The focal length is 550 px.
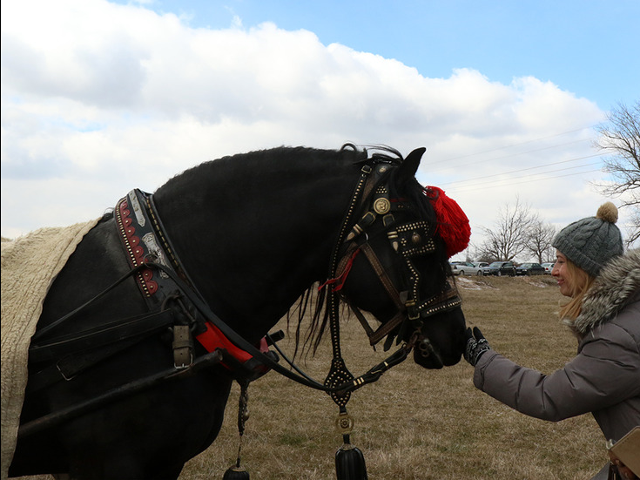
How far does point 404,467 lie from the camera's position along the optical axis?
4652 mm

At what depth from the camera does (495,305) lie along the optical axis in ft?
70.1

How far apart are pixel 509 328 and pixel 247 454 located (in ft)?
35.3

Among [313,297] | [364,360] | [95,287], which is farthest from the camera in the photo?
[364,360]

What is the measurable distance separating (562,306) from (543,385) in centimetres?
44

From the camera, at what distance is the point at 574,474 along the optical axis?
452 cm

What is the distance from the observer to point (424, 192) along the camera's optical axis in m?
2.30

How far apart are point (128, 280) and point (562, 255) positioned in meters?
1.78

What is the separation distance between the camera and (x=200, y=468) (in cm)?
470

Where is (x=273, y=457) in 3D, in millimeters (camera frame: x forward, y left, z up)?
(4988, 417, -1974)

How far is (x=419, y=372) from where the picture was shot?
8.62 m

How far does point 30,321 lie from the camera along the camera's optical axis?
1.96 meters

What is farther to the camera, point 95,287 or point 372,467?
point 372,467

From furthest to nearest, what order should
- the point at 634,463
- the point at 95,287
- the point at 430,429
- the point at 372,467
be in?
the point at 430,429, the point at 372,467, the point at 95,287, the point at 634,463

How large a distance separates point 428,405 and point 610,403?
5.01m

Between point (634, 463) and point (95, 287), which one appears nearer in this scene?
point (634, 463)

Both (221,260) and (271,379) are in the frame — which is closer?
(221,260)

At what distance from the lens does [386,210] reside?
218 cm

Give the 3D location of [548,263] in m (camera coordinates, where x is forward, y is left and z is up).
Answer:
(50.54, -21.43, -2.21)

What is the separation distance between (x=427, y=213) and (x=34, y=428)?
1.63 meters

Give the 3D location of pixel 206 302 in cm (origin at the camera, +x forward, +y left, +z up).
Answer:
(219, 45, -25)

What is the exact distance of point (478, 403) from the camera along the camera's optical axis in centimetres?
678

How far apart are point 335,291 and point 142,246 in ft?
2.55
